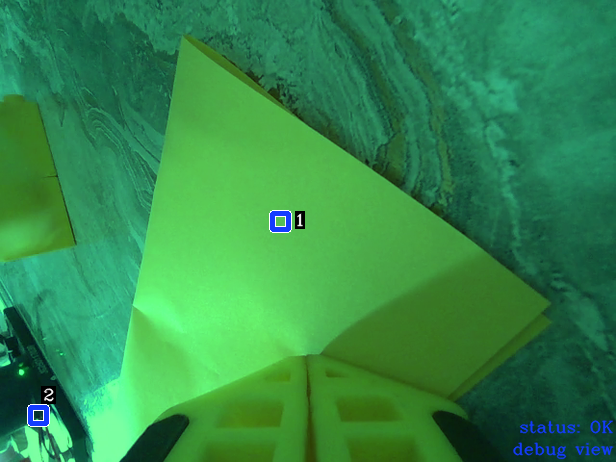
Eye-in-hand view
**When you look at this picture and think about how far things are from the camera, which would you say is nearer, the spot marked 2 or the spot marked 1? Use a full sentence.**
Of the spot marked 2 and the spot marked 1, the camera is closer to the spot marked 1.

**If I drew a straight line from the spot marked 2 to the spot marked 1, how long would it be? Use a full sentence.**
The estimated distance from the spot marked 1 to the spot marked 2 is 16.1 inches.

